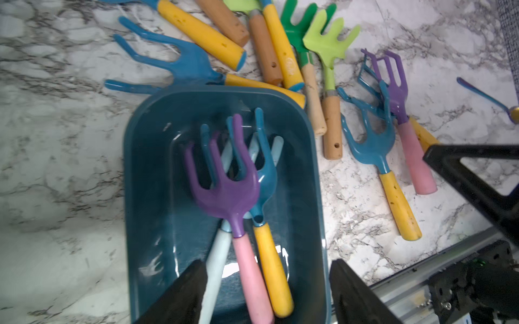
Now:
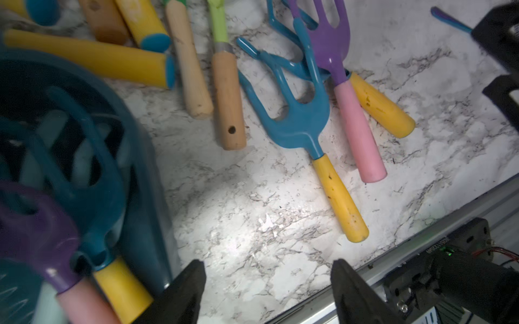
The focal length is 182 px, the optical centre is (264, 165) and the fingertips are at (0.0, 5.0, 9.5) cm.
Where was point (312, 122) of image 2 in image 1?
[382, 147]
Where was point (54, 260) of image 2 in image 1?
[240, 214]
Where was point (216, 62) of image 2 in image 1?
[329, 102]
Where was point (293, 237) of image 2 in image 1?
[363, 231]
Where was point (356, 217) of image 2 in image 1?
[413, 220]
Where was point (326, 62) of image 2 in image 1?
[394, 108]
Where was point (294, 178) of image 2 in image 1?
[365, 186]
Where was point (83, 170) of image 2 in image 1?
[253, 159]
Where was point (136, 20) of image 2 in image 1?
[292, 74]
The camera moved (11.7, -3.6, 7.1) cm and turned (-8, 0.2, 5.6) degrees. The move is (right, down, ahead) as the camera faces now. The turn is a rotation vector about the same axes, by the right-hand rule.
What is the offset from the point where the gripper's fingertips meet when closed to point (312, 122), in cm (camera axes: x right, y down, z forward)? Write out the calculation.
In image 1: (382, 147)
Lens distortion: small
Without the rotation = (382, 147) rotated by (8, -0.2, -5.6) degrees = (381, 109)
Shift in x = 381 - 312 = 69 px
Pixels from centre = 381 - 264 = 117 px
Depth = (focal length * move right - pixels from centre * move ahead) / shift = (182 * 11.7 - 117 * 7.1) / 69 = (2129.4 - 830.7) / 69 = 1298.7 / 69 = 18.8 cm
Right of the camera ≈ 4.9 cm
Down from the camera ≈ -4.1 cm
Offset = (right, down, depth) - fingertips = (4.9, -4.1, 18.8) - (0.0, 5.0, 9.5) = (4.9, -9.1, 9.3) cm
Would the fingertips close on that exact spot? no
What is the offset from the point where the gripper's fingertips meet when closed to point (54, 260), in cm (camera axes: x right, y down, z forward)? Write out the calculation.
In image 1: (240, 214)
Lens distortion: small
Without the rotation = (240, 214) rotated by (8, -0.2, -5.6) degrees = (244, 190)
Shift in x = 244 - 54 = 190 px
Pixels from centre = 244 - 264 = -20 px
Depth = (focal length * move right - pixels from centre * move ahead) / shift = (182 * 11.7 - (-20) * 7.1) / 190 = (2129.4 - (-142)) / 190 = 2271.4 / 190 = 12.0 cm
Right of the camera ≈ -14.0 cm
Down from the camera ≈ 5.9 cm
Offset = (right, down, depth) - fingertips = (-14.0, 5.9, 12.0) - (0.0, 5.0, 9.5) = (-14.0, 0.9, 2.5) cm
Would the fingertips close on that exact spot? no
